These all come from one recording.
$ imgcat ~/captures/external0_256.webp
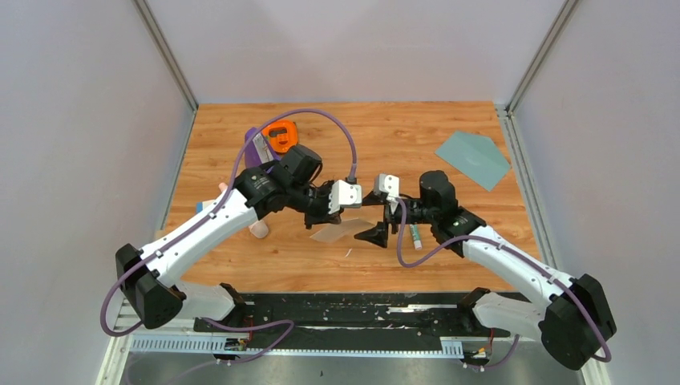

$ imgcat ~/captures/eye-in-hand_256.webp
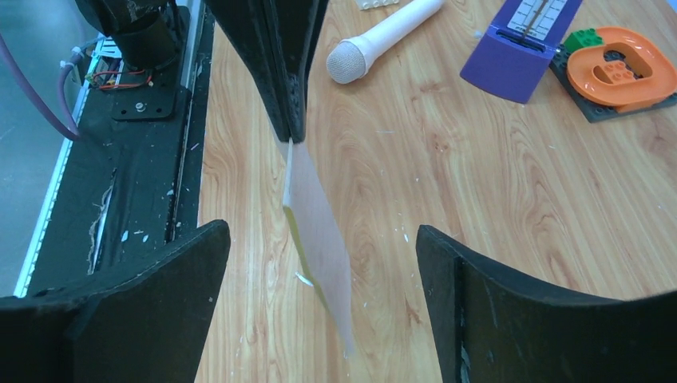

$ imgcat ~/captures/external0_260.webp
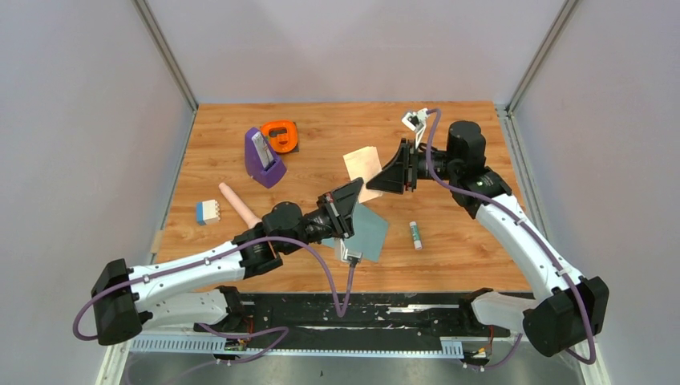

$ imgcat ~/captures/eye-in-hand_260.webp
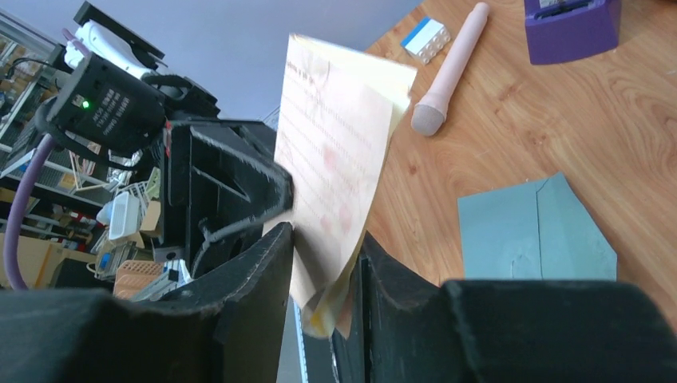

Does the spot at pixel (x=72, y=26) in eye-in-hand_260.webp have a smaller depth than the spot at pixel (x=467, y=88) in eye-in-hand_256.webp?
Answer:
no
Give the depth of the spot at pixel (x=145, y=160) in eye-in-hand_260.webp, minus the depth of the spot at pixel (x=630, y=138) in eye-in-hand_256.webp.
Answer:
-5.9 inches
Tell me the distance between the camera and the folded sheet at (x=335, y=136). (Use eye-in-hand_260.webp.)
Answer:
about 4.5 inches
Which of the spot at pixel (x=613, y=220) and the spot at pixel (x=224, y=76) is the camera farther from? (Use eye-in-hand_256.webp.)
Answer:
the spot at pixel (x=224, y=76)
